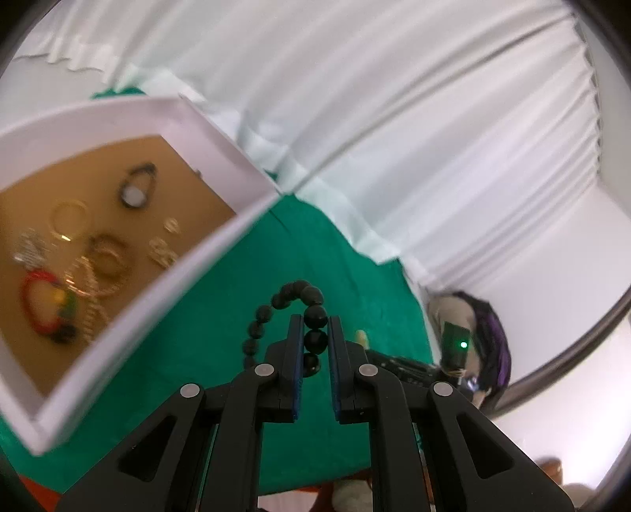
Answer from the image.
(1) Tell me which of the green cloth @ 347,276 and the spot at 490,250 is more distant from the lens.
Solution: The spot at 490,250.
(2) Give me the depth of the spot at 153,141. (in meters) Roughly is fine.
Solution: Approximately 0.37 m.
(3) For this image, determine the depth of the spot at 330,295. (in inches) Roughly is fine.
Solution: Approximately 20 in.
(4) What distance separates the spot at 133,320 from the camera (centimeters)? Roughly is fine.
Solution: Approximately 14 cm.
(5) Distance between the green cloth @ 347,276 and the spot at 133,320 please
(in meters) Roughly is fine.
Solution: Approximately 0.53 m.
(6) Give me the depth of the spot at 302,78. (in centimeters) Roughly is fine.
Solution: Approximately 46 cm.
